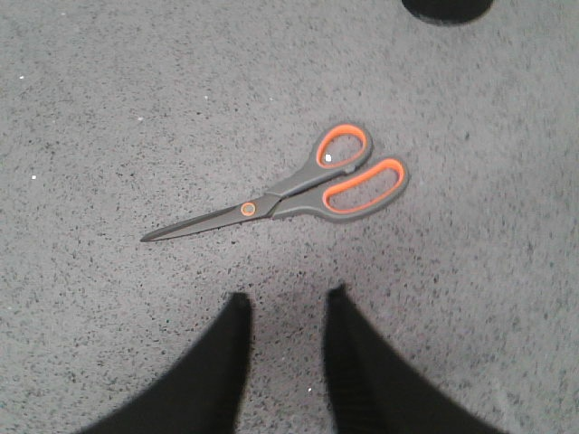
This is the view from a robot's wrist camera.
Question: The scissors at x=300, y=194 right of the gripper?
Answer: Yes

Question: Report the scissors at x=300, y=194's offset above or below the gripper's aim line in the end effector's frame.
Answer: It's 0.041 m down in the gripper's frame.

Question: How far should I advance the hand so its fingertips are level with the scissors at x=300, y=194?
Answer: That'd be 0.213 m.

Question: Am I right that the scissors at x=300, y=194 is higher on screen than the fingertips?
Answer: Yes.

